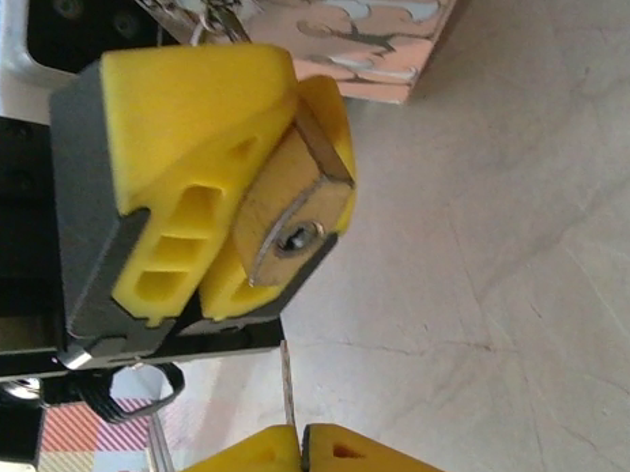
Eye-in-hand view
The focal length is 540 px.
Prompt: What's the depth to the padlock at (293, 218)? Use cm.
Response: ~9.7 centimeters

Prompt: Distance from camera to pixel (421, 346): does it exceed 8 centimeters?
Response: Yes

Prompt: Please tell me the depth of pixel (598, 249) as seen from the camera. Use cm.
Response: ~14.5 centimeters

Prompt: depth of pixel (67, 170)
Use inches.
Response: ~4.5 inches

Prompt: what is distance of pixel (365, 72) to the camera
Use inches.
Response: ~7.3 inches

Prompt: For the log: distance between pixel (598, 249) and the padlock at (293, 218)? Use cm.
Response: ~9.4 centimeters

